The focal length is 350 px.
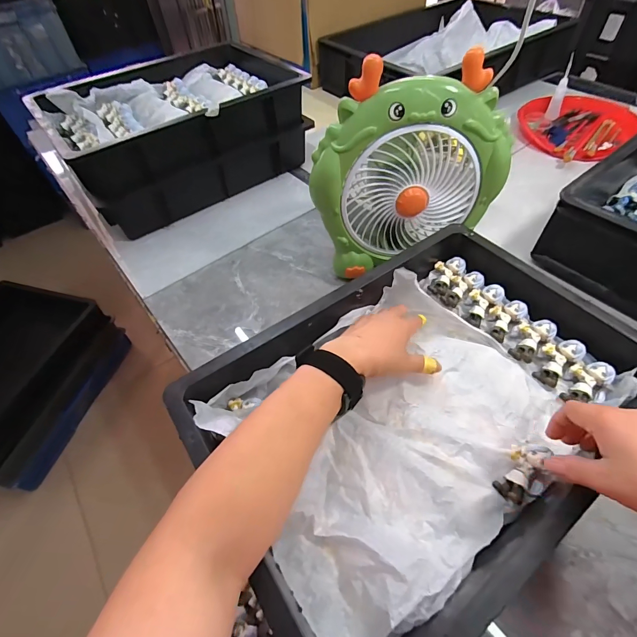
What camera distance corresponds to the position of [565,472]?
286mm

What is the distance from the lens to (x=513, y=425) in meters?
0.38

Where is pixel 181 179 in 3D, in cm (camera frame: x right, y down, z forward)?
(-24.2, -24.6, 62.5)

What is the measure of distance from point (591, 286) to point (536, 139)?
427 mm

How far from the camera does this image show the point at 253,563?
250 millimetres

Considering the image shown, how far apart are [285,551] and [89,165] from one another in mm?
561

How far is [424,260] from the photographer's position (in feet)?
1.71

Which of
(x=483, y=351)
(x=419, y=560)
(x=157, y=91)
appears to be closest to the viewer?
(x=419, y=560)

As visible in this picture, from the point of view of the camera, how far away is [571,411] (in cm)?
29.9

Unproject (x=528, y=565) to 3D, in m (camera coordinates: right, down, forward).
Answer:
(0.157, 0.185, 0.265)

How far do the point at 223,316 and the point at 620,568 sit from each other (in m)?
0.53

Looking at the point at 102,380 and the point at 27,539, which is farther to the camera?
the point at 102,380

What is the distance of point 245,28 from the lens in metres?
1.03

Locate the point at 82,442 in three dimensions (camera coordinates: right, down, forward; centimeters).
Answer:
(-98.8, 51.8, 148.1)

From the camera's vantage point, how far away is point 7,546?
48.88 inches

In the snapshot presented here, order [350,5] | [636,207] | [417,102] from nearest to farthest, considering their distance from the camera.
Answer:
1. [417,102]
2. [636,207]
3. [350,5]

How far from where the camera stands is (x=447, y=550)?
0.31 metres

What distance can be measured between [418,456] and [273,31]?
119.7 centimetres

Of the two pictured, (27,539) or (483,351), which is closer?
(483,351)

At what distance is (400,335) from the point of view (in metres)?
0.37

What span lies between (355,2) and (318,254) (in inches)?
37.39

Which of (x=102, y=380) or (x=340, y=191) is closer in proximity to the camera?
(x=340, y=191)

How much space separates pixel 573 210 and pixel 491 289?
0.550 ft
